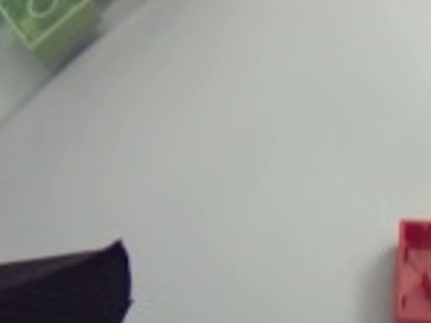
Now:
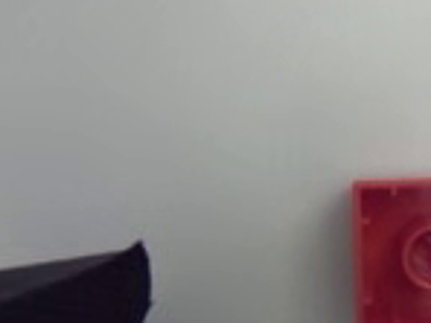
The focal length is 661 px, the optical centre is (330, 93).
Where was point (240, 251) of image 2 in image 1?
[314, 283]
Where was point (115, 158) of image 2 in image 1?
[233, 215]
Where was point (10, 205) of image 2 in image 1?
[147, 242]
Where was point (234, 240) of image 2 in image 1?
[311, 275]
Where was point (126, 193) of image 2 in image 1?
[238, 239]
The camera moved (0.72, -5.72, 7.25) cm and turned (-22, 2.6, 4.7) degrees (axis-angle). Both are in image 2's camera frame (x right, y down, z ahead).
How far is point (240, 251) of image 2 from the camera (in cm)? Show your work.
Same point in image 1: (314, 283)
Lens distortion: too large to triangulate
Depth ≈ 14.8 cm
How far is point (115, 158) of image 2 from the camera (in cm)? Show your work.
Same point in image 1: (233, 215)
Lens distortion: too large to triangulate
Depth ≈ 15.1 cm
